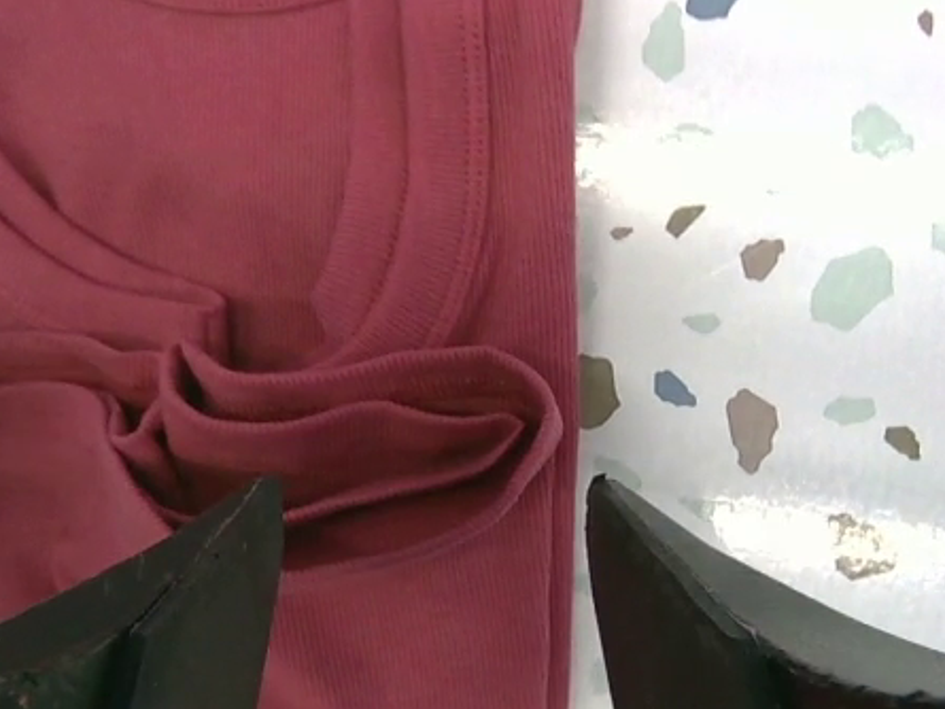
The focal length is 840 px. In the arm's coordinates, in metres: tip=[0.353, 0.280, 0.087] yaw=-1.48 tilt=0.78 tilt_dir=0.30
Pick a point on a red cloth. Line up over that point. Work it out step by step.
Red cloth: at (241, 183)
Spot straight below the gripper: (473, 454)
Gap right in the picture ≈ -0.063 m
Gap up in the picture ≈ 0.065 m
Picture right, in the arm's axes = (cos(yaw), sin(yaw)) = (cos(-1.48), sin(-1.48)) = (0.091, -0.996)
Picture up, in the arm's axes = (-sin(yaw), cos(yaw)) = (0.996, 0.091)
Move = gap right × picture right + gap up × picture up = -0.063 × (0.091, -0.996) + 0.065 × (0.996, 0.091) = (0.059, 0.069) m
Target = tip + move = (0.353, 0.280) + (0.059, 0.069) = (0.412, 0.349) m
Length of the move = √(0.059² + 0.069²) = 0.091 m
Lined up before the move (within 0.02 m)? 0.091 ≥ 0.02, so no
